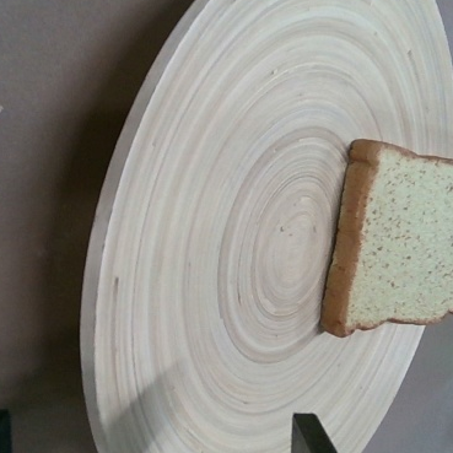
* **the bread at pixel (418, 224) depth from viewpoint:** 29 cm
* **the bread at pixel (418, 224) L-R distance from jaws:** right 15 cm
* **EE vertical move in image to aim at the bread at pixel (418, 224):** up
